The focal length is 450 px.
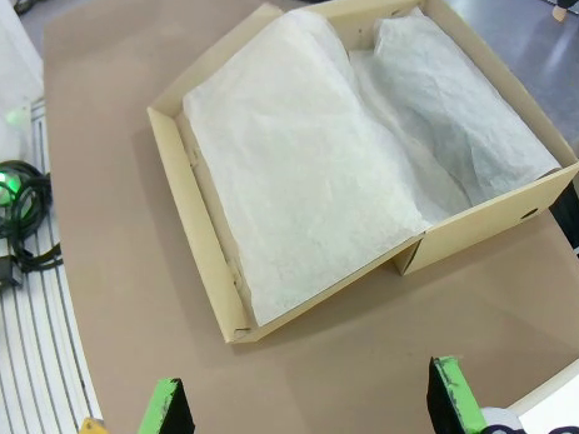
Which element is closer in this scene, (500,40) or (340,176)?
(340,176)

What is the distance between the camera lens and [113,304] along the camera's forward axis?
0.492m

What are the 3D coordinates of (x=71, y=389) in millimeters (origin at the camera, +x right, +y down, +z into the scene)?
(-324, 246, 579)

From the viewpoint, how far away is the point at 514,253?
49.4 cm

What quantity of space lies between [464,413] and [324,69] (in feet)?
1.415

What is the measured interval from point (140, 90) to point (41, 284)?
348mm

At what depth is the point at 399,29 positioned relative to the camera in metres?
0.567

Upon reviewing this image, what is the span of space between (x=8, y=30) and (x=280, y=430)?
904mm

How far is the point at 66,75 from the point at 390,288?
2.014 feet

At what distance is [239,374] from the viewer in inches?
17.73

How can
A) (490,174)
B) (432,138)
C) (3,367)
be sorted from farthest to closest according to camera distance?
1. (3,367)
2. (432,138)
3. (490,174)

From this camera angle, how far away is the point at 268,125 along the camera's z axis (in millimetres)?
499

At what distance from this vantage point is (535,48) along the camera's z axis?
77.61 inches

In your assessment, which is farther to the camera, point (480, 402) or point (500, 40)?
point (500, 40)

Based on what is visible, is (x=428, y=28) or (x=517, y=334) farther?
(x=428, y=28)

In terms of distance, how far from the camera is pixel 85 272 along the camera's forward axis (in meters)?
0.513

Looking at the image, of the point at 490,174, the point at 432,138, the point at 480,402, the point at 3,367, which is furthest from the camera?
the point at 3,367

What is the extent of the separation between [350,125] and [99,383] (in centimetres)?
38.7

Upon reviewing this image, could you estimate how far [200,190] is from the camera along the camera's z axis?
21.72 inches

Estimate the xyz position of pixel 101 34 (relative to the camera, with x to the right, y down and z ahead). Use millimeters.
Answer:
(-335, -330, 719)

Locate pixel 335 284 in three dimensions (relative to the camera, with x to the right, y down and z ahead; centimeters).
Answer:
(4.2, 6.1, 40.5)

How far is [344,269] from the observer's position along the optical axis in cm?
41.5

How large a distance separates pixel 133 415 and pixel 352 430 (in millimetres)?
233
